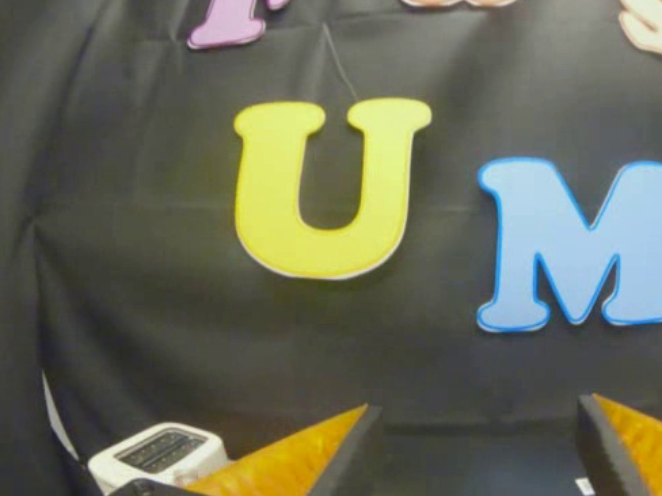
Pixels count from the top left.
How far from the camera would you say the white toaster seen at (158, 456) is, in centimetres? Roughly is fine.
55

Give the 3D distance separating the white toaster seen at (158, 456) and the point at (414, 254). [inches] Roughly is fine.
22

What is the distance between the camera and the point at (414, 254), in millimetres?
685

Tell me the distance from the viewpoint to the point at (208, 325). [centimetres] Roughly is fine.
76

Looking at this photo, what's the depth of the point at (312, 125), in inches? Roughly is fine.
29

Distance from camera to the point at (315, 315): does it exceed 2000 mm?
No

